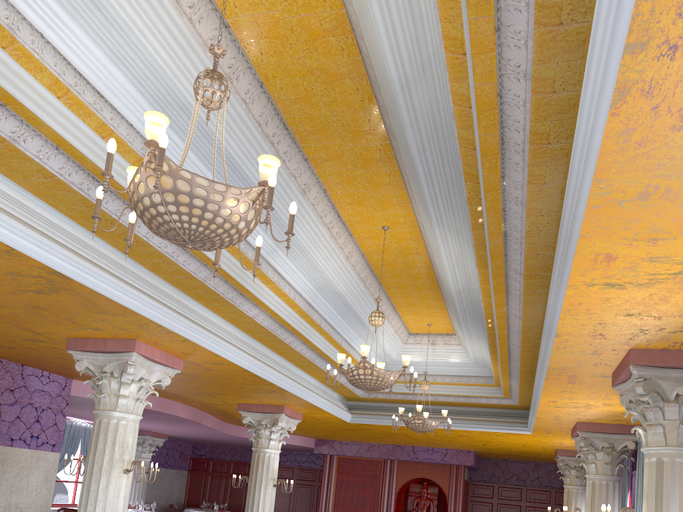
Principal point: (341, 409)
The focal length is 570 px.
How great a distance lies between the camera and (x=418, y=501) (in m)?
17.7

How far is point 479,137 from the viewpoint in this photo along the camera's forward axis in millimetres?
3529

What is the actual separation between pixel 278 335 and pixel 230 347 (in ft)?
3.40

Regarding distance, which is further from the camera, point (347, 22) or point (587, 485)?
point (587, 485)

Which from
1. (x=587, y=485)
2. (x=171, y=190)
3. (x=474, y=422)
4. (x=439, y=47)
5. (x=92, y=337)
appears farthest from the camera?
(x=474, y=422)

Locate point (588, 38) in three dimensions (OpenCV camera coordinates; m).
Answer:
(1.12, -1.69, 2.59)

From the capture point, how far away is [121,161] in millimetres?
4521

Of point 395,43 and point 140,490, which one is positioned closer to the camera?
point 395,43

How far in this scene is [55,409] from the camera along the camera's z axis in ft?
34.1

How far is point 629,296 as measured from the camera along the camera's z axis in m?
4.10

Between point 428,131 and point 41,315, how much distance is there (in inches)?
179

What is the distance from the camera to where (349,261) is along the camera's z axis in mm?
7742

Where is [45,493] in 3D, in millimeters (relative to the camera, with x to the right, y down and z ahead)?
(-5322, 1515, 10277)

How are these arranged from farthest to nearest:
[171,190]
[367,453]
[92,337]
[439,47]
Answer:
[367,453], [92,337], [439,47], [171,190]

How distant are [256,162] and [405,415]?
27.1 ft

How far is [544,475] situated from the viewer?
1838cm

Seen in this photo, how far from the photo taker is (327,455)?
1846 cm

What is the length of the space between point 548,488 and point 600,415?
9.97m

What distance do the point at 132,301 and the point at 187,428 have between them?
10.3 metres

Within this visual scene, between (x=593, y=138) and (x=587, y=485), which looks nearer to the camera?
(x=593, y=138)

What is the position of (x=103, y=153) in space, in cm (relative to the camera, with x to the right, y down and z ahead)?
(-181, -194, 433)

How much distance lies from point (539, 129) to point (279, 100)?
2605 millimetres

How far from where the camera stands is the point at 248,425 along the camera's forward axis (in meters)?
16.2
